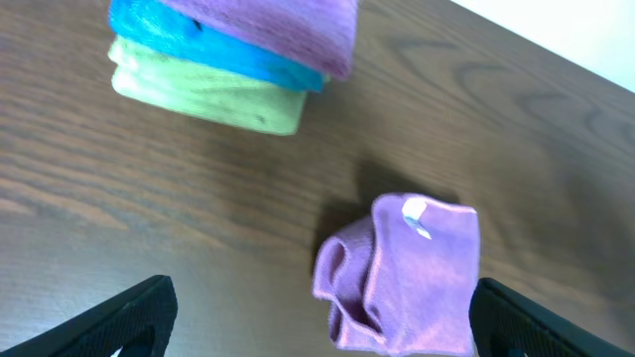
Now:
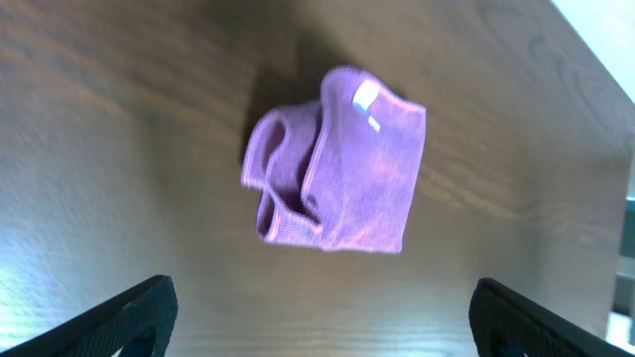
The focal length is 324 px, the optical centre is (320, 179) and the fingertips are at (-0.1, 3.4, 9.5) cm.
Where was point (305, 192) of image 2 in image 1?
[367, 304]
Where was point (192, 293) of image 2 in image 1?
out of view
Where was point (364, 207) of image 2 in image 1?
[426, 312]
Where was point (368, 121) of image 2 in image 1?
[418, 232]
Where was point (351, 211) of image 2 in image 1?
[414, 316]
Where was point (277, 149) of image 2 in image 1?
[340, 266]
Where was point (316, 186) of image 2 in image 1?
[376, 298]
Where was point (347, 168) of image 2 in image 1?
[404, 276]
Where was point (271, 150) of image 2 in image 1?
[335, 266]
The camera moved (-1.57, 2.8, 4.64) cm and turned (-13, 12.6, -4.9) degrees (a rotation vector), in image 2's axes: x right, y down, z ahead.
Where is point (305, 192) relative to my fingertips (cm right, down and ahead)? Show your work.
Same point in image 1: (367, 304)
Lens distortion: small
With the camera's turn undone = (367, 304) rotated by (13, -12.6, 4.9) degrees = (287, 225)
Shift in y = 225 − 192 = 33 px
Pixels from centre = 225 − 179 = 46 px
Depth = (focal length × move down − pixels from centre × move ahead) ÷ shift = (324 × 2.8 − 46 × 4.64) ÷ 33 = (907.2 − 213.44) ÷ 33 = 693.76 ÷ 33 = 21.0 cm
Right of the camera = (x − centre x) × depth ÷ focal length = (305 − 320) × 21.0 ÷ 324 = -1.0 cm
Down from the camera = (y − centre y) × depth ÷ focal length = (192 − 179) × 21.0 ÷ 324 = 0.8 cm
From the fingertips = (right, down, depth) − fingertips = (-1.0, 0.8, 21.0) − (-0.1, 3.4, 9.5) = (-0.9, -2.6, 11.5) cm
Between the fingers? no
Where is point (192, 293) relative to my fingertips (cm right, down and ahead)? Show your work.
Same point in image 1: out of view, so can't triangulate
Estimated depth ≈ 22.6 cm
Right of the camera = (x − centre x) × depth ÷ focal length = (192 − 320) × 22.6 ÷ 324 = -8.9 cm
Down from the camera = (y − centre y) × depth ÷ focal length = (293 − 179) × 22.6 ÷ 324 = 8.0 cm
From the fingertips = (right, down, depth) − fingertips = (-8.9, 8.0, 22.6) − (-0.1, 3.4, 9.5) = (-8.8, 4.6, 13.1) cm
Between the fingers? no
